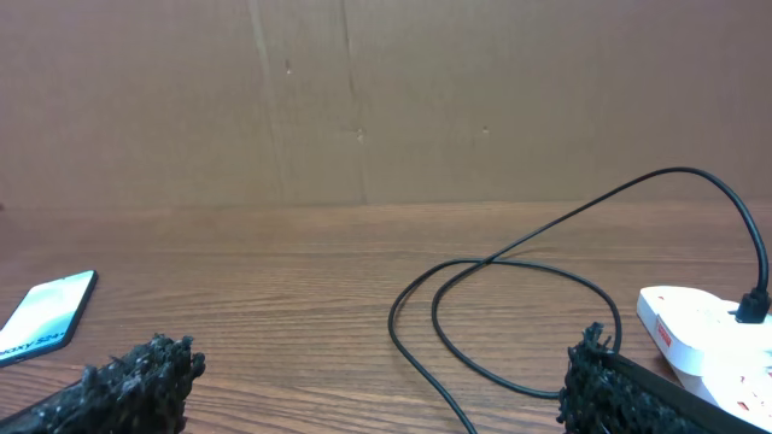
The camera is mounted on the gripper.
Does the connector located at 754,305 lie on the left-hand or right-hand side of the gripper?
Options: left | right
right
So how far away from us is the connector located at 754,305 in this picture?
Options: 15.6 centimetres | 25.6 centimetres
25.6 centimetres
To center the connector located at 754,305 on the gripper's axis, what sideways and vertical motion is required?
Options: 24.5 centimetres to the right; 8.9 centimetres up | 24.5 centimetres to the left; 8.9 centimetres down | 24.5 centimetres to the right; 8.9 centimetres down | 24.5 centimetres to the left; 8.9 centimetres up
24.5 centimetres to the right; 8.9 centimetres down
